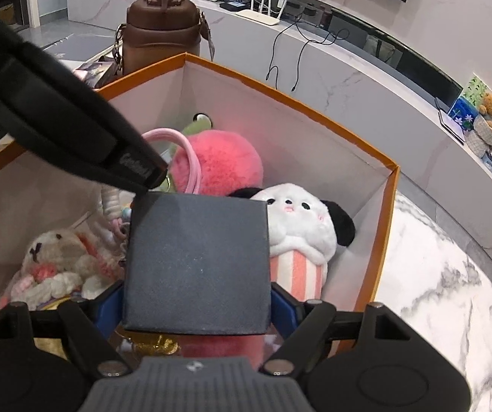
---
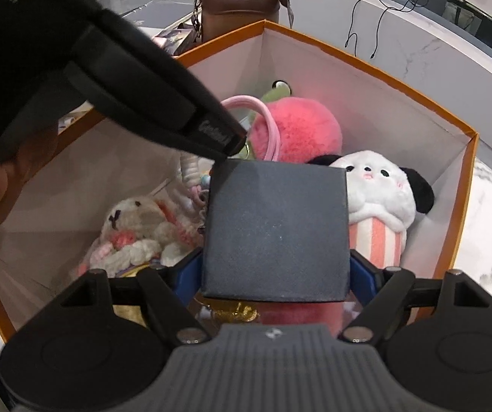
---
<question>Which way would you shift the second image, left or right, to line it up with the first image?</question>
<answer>left</answer>
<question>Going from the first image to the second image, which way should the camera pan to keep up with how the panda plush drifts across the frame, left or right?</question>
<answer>right</answer>
